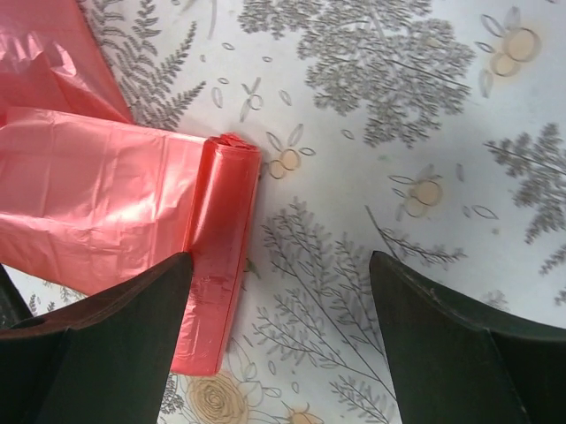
pixel (195, 391) compared to pixel (516, 77), nearer	Pixel (516, 77)
range to pixel (320, 293)	16.6 cm
point-to-point distance pixel (516, 77)–pixel (195, 391)	22.3 cm
pixel (273, 155) z-depth	16.3 cm
